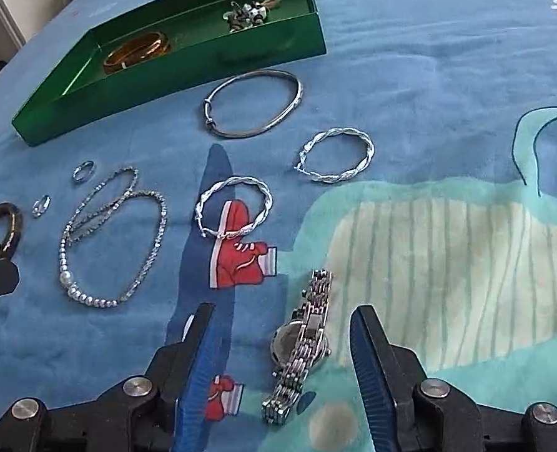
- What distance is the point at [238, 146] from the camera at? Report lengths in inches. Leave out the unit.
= 8.7
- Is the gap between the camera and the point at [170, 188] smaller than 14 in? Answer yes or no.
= Yes.
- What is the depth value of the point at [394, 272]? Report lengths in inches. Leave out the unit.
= 6.0
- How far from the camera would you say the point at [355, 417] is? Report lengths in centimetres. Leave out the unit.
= 12.1
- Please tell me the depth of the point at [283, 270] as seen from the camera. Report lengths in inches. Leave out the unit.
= 6.6
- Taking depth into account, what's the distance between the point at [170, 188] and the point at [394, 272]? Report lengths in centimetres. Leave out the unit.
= 13.4
